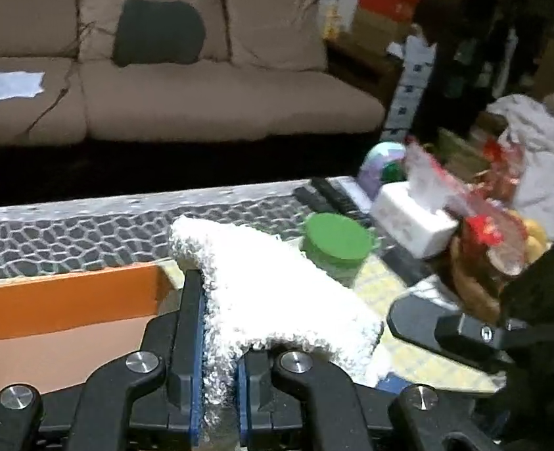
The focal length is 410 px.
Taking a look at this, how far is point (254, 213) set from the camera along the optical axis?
807 mm

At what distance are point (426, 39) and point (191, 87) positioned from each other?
1720 millimetres

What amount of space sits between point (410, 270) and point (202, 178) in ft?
2.709

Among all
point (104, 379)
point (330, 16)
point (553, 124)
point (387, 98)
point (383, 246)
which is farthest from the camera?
point (330, 16)

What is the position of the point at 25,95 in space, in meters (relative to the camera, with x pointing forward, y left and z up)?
(0.947, 0.711, 0.361)

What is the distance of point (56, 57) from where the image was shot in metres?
1.266

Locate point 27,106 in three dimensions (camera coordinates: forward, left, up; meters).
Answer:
(0.930, 0.683, 0.317)

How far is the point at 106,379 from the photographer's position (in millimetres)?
69

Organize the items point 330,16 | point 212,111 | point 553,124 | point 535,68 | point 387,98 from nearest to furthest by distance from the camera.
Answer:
1. point 212,111
2. point 553,124
3. point 387,98
4. point 330,16
5. point 535,68

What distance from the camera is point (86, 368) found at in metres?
0.433

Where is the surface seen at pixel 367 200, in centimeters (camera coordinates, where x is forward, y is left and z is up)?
(94.3, -21.5, 5.6)

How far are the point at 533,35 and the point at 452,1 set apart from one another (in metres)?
1.042

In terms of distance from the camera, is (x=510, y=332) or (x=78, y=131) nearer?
(x=510, y=332)

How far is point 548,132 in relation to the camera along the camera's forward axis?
1390 millimetres

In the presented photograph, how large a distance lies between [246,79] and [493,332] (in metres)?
1.553

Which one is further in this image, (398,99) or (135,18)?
(398,99)

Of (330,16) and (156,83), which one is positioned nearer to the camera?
(156,83)

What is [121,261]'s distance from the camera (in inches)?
23.66

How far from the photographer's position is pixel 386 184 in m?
0.939

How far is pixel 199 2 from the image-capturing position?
148.0 cm

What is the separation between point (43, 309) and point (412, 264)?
2.151ft

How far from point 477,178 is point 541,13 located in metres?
2.949

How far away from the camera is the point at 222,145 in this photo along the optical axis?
132.6 cm
